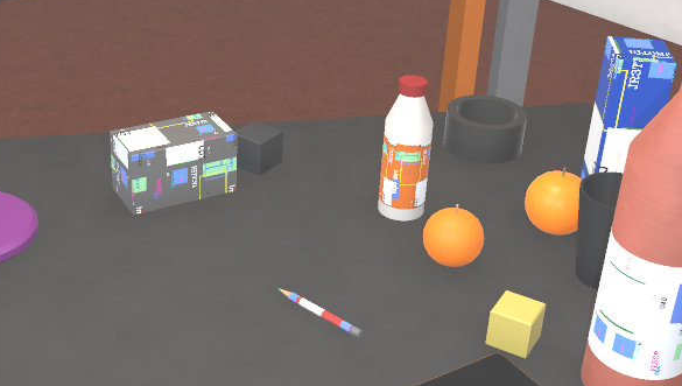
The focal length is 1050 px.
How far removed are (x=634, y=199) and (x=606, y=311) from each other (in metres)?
0.113

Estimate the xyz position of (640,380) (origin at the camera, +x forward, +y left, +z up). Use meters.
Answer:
(0.907, -0.256, -0.160)

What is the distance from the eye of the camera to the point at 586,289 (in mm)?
1087

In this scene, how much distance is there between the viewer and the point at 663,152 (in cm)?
81.8

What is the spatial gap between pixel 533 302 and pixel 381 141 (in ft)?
1.361

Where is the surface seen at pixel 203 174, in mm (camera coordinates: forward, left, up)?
(1184, 155, 21)

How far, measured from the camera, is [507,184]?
50.01 inches

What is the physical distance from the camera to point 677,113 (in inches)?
32.10

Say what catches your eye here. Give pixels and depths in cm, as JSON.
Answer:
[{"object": "bottle", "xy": [663, 247], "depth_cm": 84.2}, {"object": "block", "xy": [259, 147], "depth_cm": 123.5}]

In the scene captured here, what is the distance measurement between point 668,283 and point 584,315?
200mm

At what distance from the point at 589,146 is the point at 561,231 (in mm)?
154

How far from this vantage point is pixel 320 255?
1.113 meters

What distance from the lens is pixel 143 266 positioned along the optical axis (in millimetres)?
1077

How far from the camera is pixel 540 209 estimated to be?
1.146 meters

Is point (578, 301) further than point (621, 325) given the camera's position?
Yes

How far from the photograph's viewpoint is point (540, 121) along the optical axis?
1.427 metres
